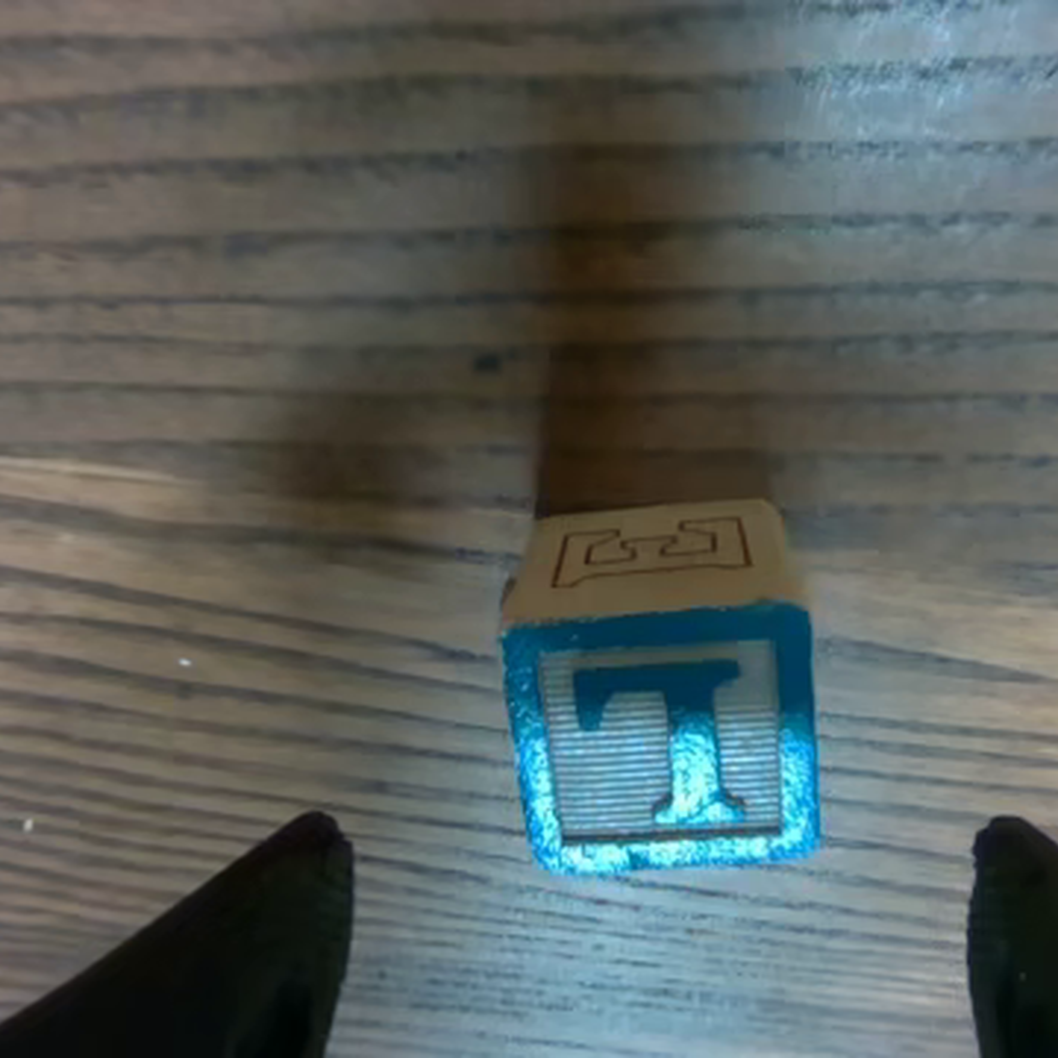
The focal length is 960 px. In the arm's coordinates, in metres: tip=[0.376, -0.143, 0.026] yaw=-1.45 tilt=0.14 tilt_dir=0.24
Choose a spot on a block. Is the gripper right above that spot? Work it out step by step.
Block: at (653, 615)
Going straight down, the gripper lands at: (640, 851)
Gap right in the image ~ 0.001 m
Gap up in the image ~ 0.027 m
Image right, in the arm's axes = (cos(yaw), sin(yaw)) = (cos(-1.45), sin(-1.45)) = (0.121, -0.993)
Image up, in the arm's axes = (-sin(yaw), cos(yaw)) = (0.993, 0.121)
Move = gap right * image right + gap up * image up = 0.001 * (0.121, -0.993) + 0.027 * (0.993, 0.121) = (0.027, 0.002) m
Target = tip + move = (0.376, -0.143) + (0.027, 0.002) = (0.403, -0.141) m
Length of the move = sqrt(0.027**2 + 0.002**2) = 0.027 m
Lined up (within 0.02 m)? 0.027 >= 0.02, so no
